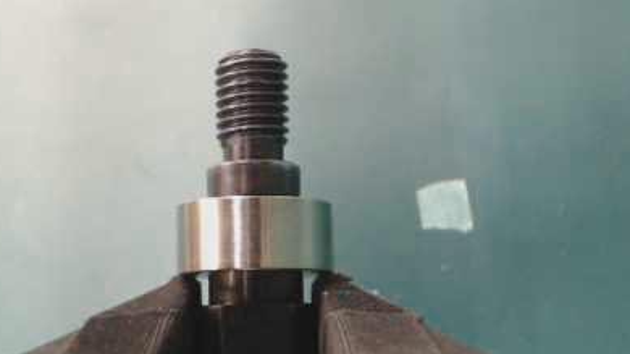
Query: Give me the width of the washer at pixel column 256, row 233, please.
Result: My estimate is 11 millimetres.
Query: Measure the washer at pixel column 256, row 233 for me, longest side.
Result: 23 millimetres or so.
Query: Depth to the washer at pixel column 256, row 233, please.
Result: I'd say 157 millimetres.
